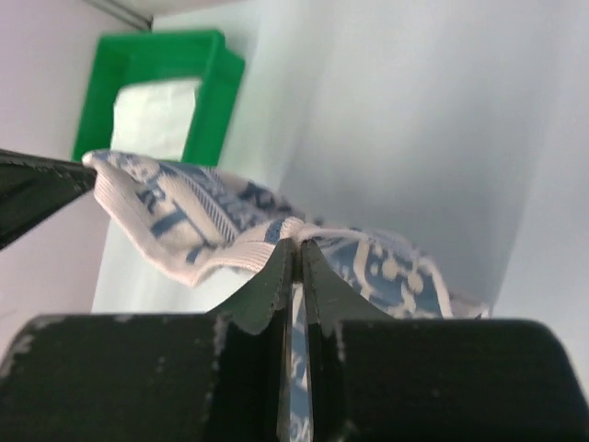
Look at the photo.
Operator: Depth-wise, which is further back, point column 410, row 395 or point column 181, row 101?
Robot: point column 181, row 101
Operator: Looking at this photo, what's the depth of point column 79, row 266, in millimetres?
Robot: 727
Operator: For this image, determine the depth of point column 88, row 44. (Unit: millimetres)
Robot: 653
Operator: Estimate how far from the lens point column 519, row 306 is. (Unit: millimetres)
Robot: 289
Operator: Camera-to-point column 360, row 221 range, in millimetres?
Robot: 391
